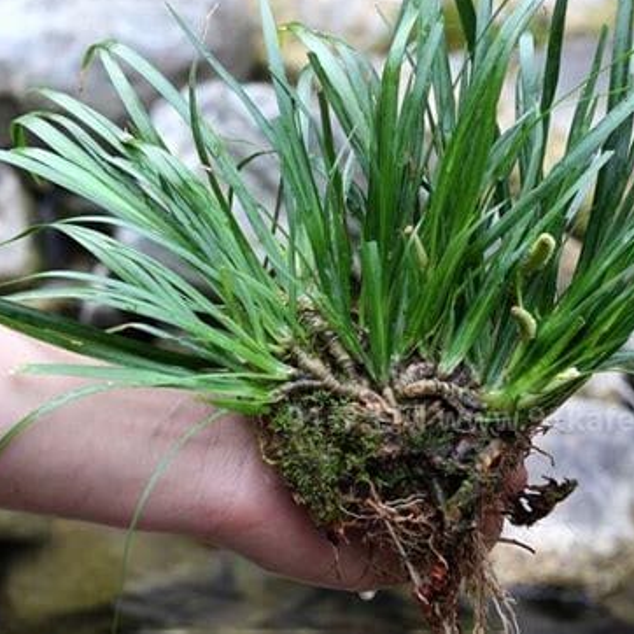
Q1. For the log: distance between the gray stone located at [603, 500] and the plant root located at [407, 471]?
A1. 77.3 cm

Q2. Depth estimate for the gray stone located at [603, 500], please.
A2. 153.9 cm

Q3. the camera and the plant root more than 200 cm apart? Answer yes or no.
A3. no

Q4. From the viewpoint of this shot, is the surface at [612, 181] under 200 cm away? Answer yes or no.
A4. yes

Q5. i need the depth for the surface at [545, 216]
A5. 78.3 cm

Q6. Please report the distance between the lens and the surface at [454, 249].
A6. 78.0 cm

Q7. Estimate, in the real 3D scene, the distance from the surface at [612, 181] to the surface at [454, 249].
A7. 8.2 cm

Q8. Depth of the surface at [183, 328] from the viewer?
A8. 78.7 cm

